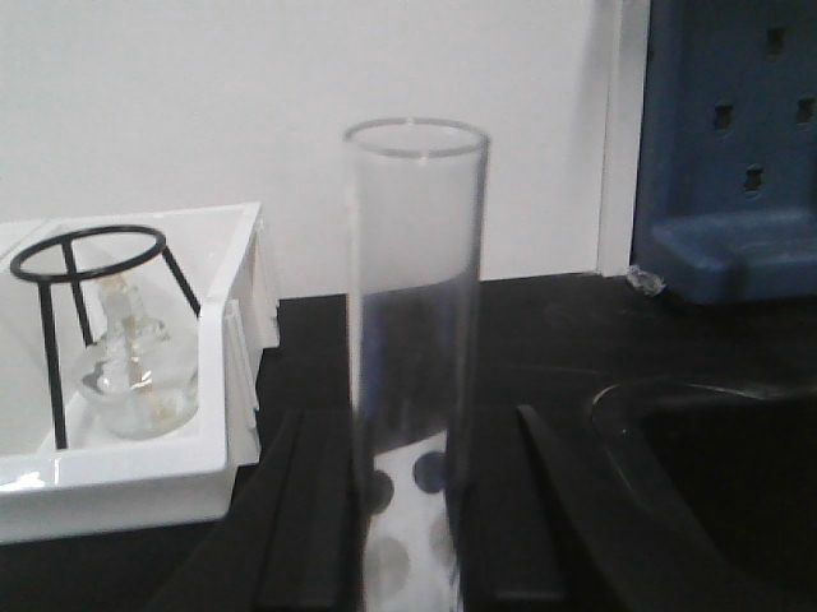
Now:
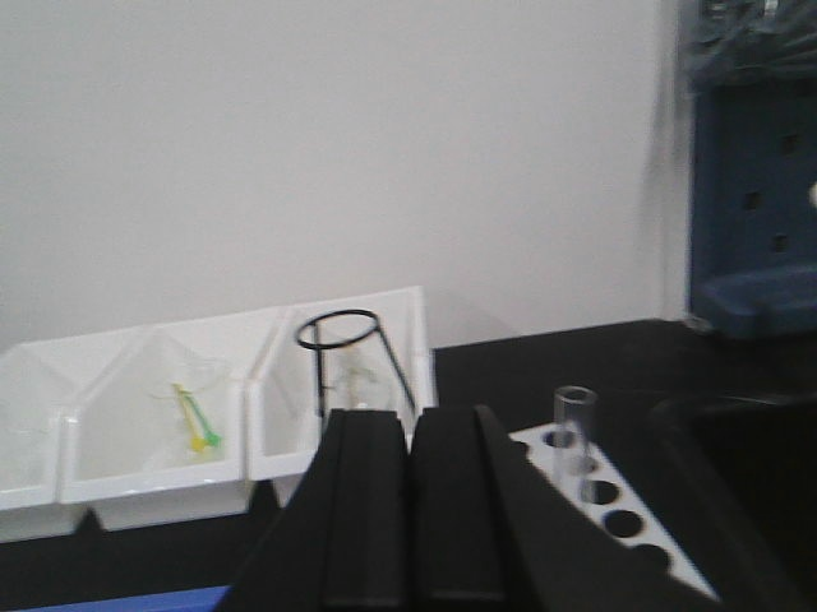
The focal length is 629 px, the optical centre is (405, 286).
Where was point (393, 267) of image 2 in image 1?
[232, 178]
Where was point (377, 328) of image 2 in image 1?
[163, 253]
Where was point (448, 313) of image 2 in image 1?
[312, 251]
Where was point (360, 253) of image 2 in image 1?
[181, 153]
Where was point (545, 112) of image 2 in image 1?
out of view
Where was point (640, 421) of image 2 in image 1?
[566, 414]
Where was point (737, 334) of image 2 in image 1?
[698, 295]
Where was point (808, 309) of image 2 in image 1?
[795, 265]
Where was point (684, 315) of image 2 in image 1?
[628, 268]
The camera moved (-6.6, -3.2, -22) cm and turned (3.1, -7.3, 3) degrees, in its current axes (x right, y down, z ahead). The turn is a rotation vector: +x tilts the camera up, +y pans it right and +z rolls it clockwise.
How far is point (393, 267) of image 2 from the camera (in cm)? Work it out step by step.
Same point in image 1: (232, 178)
Lens distortion: small
Corrected for the turn = (232, 178) rotated by (-3.1, 7.3, -3) degrees = (312, 222)
Shift in x = 312 - 393 = -81 px
Pixels from centre = 312 - 405 = -93 px
Depth = (focal length * move right - pixels from centre * move ahead) / shift = (629 * (-6.6) - (-93) * (-22)) / (-81) = (-4151.4 - 2046) / (-81) = -6197.4 / (-81) = 76.5 cm
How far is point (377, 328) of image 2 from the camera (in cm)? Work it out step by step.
Same point in image 1: (163, 253)
Lens distortion: small
Corrected for the turn = (163, 253) rotated by (-3.1, 7.3, -3) degrees = (251, 298)
Shift in x = 251 - 377 = -126 px
Pixels from centre = 251 - 405 = -154 px
Depth = (focal length * move right - pixels from centre * move ahead) / shift = (629 * (-6.6) - (-154) * (-22)) / (-126) = (-4151.4 - 3388) / (-126) = -7539.4 / (-126) = 59.8 cm
